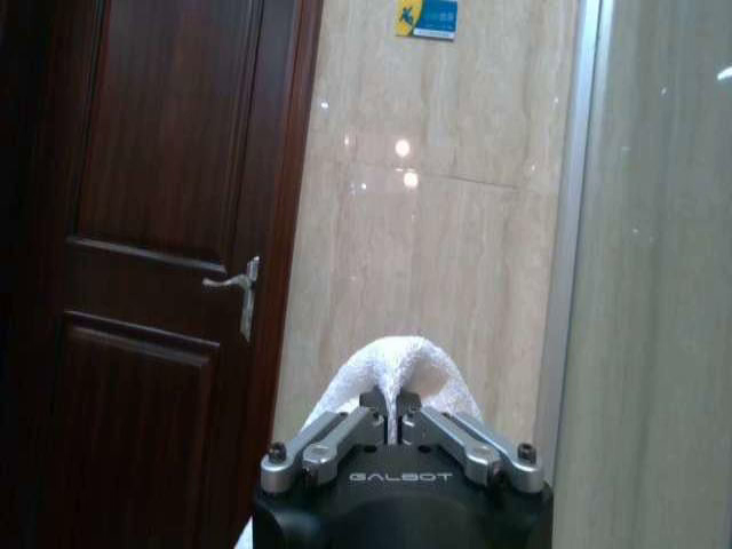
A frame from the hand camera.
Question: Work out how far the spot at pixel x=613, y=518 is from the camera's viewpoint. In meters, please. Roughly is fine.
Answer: 0.66 meters or so.

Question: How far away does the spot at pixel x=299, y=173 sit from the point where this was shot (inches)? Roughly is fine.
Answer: Approximately 29 inches.

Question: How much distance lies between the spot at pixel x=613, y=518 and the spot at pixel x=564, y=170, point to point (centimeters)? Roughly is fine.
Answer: 48 centimeters or so.

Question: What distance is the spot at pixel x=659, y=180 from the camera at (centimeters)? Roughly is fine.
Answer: Maybe 66 centimeters.

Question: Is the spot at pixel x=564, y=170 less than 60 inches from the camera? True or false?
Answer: True

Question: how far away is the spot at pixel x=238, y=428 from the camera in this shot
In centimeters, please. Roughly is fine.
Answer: Estimated at 86 centimeters.

